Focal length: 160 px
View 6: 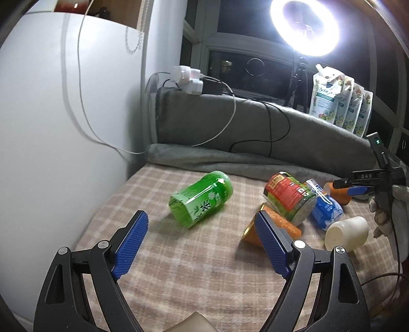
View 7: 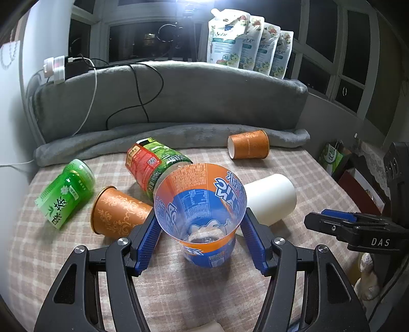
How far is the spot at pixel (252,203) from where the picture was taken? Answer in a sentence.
Its depth is about 183 millimetres.
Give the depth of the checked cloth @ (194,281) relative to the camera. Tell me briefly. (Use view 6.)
About 177 millimetres from the camera.
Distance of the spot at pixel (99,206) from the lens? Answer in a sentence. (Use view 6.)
The spot at pixel (99,206) sits about 314 millimetres away.
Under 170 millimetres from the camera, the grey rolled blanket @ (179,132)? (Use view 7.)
No
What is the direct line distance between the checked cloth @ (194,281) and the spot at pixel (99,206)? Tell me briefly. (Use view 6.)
Looks like 280 millimetres.
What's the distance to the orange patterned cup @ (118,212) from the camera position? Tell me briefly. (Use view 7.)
Estimated at 159 millimetres.
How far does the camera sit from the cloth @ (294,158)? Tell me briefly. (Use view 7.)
About 404 millimetres from the camera.
